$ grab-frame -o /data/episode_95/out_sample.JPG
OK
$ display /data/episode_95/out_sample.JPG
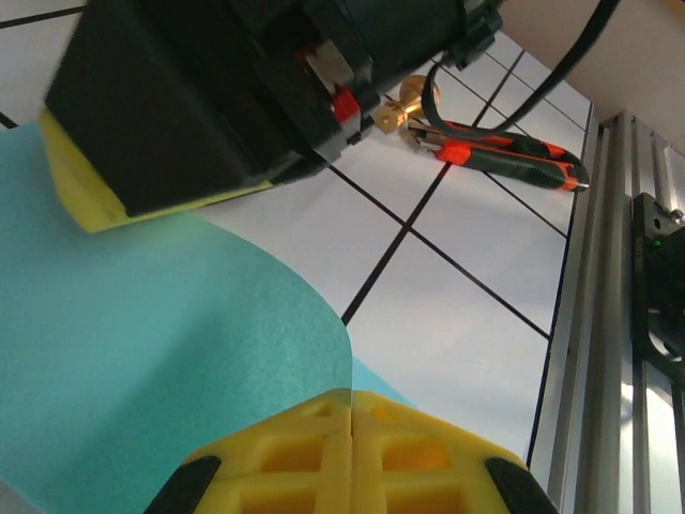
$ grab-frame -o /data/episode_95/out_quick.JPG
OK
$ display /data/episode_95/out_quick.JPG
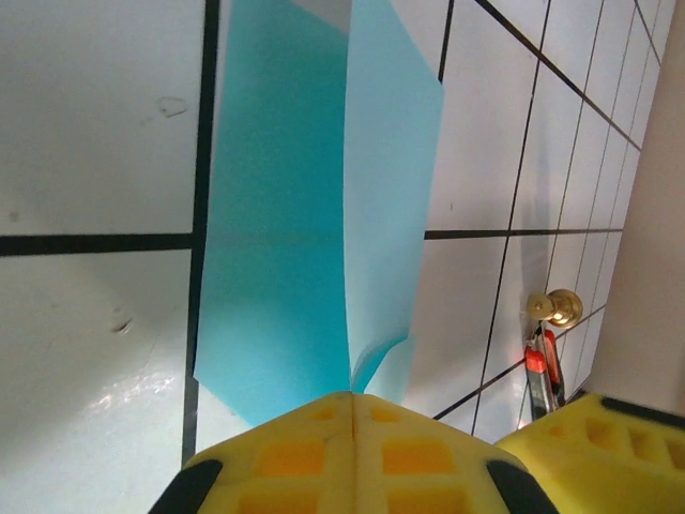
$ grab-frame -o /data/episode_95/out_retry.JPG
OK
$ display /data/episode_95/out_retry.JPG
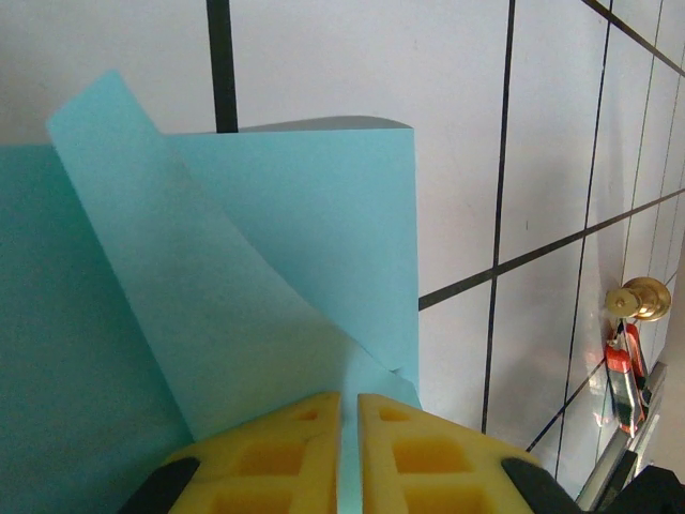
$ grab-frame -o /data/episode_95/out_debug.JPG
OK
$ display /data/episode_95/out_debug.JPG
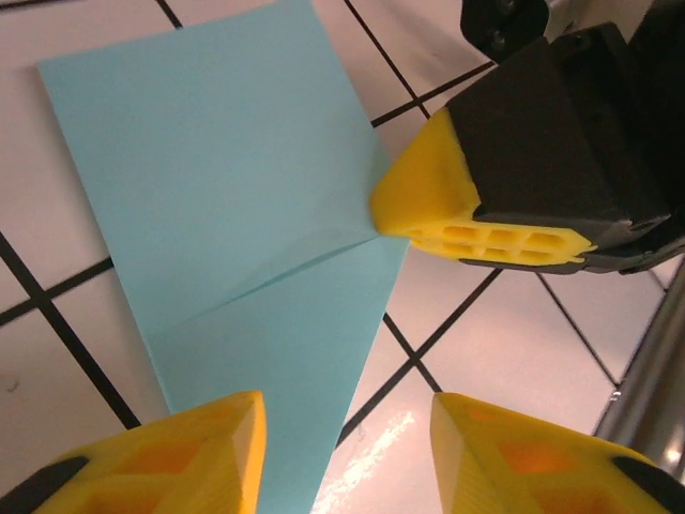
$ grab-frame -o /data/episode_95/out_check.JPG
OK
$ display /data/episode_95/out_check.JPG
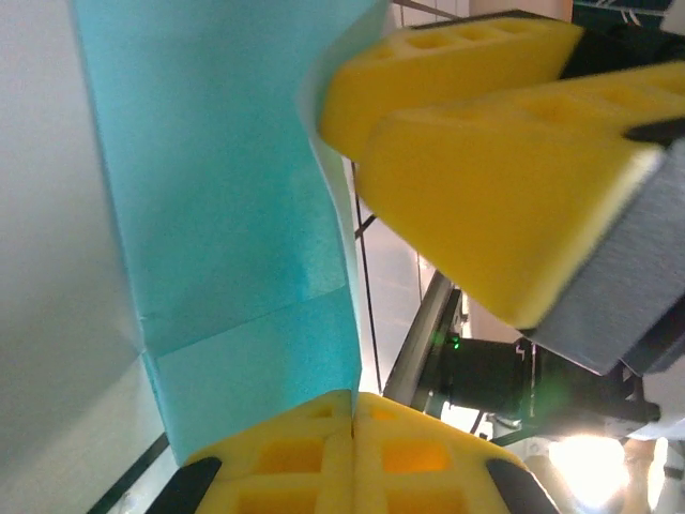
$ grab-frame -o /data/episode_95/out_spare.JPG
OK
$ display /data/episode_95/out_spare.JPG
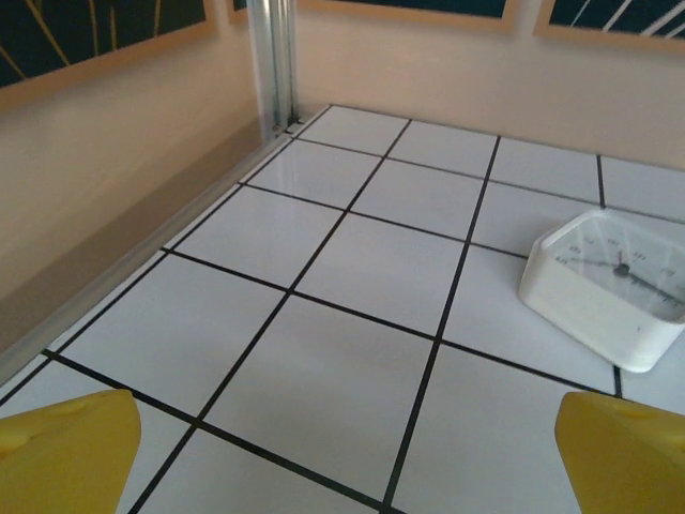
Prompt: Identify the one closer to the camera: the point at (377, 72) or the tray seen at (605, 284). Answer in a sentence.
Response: The closer one is the tray seen at (605, 284).

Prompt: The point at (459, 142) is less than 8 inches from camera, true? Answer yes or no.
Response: No.

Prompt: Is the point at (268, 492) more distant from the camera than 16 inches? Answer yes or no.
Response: No.

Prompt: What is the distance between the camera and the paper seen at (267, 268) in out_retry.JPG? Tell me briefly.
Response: Depth: 3.1 inches.

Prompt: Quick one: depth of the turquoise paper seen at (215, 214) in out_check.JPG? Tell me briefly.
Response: Maybe 4.0 inches.

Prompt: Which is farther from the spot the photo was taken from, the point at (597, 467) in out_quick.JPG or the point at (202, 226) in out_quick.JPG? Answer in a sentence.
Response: The point at (597, 467) in out_quick.JPG lies farther out.

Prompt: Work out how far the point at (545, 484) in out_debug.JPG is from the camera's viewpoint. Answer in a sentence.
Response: That's 2.3 inches.

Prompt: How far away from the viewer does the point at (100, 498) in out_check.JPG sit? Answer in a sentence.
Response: The point at (100, 498) in out_check.JPG sits about 3.1 inches away.

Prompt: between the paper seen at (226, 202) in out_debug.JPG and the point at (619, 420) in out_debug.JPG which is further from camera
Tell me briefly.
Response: Farther: the point at (619, 420) in out_debug.JPG

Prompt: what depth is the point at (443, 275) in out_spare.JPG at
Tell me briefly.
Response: Close to 11.7 inches.

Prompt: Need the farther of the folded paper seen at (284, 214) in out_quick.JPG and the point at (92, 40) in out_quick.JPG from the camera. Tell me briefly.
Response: Looks like the folded paper seen at (284, 214) in out_quick.JPG.

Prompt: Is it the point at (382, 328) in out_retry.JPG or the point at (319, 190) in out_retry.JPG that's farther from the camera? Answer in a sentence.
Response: The point at (382, 328) in out_retry.JPG is more distant.

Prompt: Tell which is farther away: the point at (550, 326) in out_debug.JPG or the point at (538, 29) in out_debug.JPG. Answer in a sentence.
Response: The point at (550, 326) in out_debug.JPG is the farther one.

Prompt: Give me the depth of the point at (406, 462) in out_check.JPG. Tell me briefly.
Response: Close to 2.9 inches.

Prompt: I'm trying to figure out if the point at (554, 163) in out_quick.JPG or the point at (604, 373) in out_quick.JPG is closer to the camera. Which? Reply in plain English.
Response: The point at (554, 163) in out_quick.JPG, by the look of it.

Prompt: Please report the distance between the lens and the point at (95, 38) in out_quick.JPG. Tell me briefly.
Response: Looks like 3.1 inches.

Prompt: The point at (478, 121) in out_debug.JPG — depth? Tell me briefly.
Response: Around 4.6 inches.

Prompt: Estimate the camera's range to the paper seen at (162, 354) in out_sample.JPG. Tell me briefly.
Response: 5.6 inches from the camera.

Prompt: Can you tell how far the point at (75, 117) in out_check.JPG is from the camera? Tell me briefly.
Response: Approximately 2.8 inches.

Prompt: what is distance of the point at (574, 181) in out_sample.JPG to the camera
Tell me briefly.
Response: Close to 12.6 inches.

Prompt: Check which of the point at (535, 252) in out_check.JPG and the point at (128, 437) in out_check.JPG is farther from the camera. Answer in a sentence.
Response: The point at (128, 437) in out_check.JPG is further.

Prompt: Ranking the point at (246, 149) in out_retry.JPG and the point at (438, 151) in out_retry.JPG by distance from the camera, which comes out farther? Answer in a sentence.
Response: The point at (438, 151) in out_retry.JPG is more distant.

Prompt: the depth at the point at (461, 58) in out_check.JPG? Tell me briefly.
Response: Around 3.5 inches.

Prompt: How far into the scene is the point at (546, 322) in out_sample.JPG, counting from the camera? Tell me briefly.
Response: Roughly 9.3 inches from the viewpoint.

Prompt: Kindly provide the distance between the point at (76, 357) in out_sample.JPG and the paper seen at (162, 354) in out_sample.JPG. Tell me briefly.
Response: Somewhere around 1.0 inches.

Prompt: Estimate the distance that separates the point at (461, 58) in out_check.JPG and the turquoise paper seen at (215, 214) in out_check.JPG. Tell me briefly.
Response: Somewhere around 2.6 inches.

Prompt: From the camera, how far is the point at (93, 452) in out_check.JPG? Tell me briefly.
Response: Approximately 3.1 inches.

